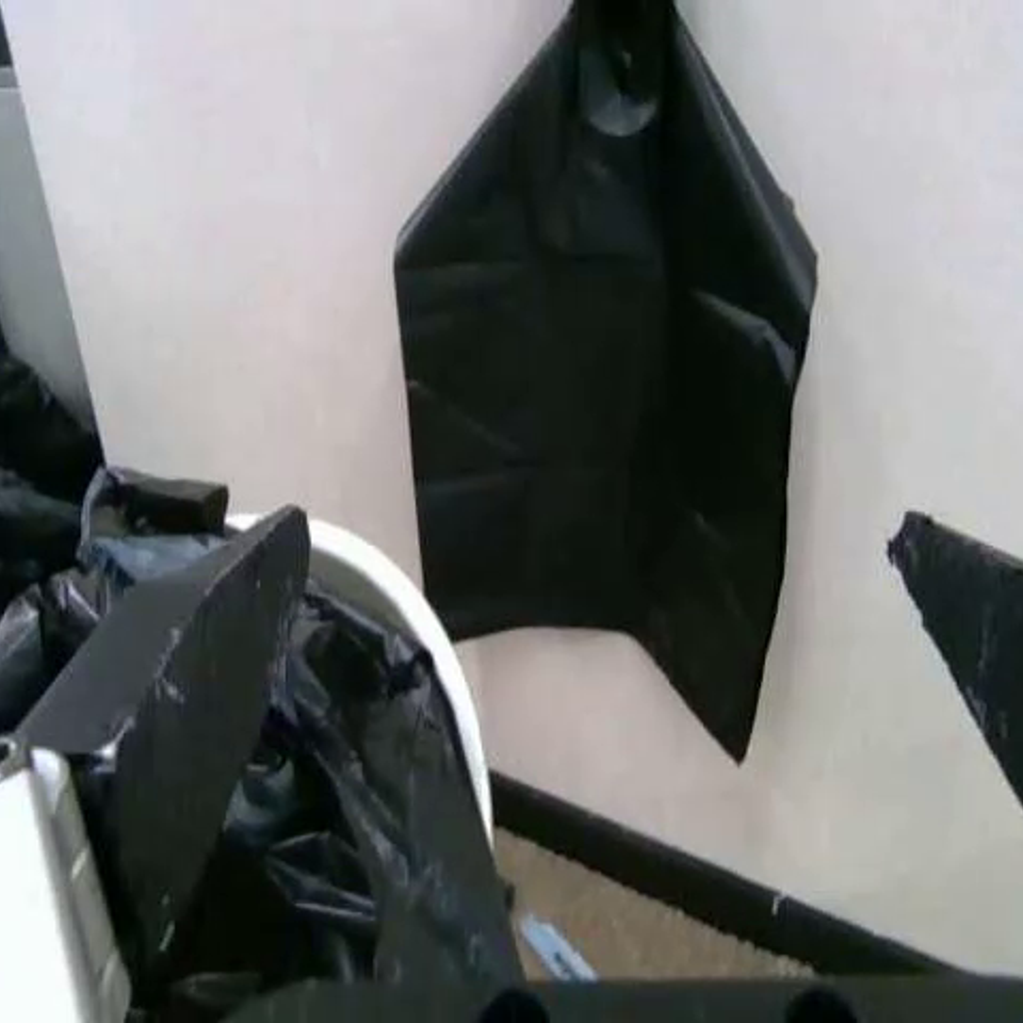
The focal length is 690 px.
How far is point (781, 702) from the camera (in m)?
0.53
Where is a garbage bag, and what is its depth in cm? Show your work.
Position in the image: (606, 267)
Edge pixels: (404, 345), (794, 389)
Span in pixels = sqrt((794 - 404)^2 + (389 - 345)^2) = 392 px
True span: about 25.5 cm
Distance from the camera = focal length * true span / span in pixels = 690 * 25.5 / 392 = 44.9 cm
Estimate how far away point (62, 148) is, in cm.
64.4
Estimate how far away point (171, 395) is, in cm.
69.6
